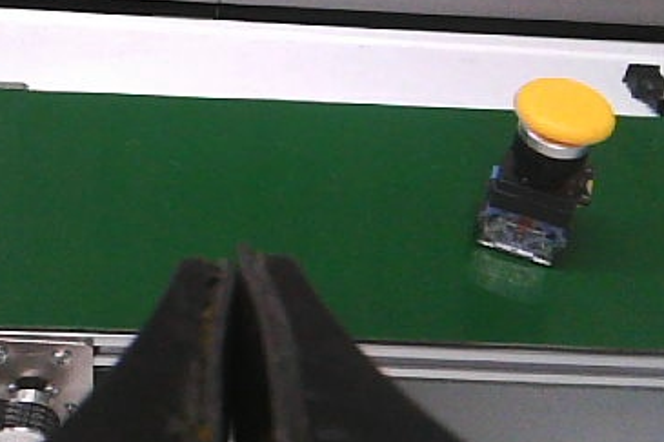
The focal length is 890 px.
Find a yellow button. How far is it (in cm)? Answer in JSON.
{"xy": [561, 110], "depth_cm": 35.7}
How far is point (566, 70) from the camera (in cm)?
62.0
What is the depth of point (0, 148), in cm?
42.4
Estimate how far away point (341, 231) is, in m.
0.40
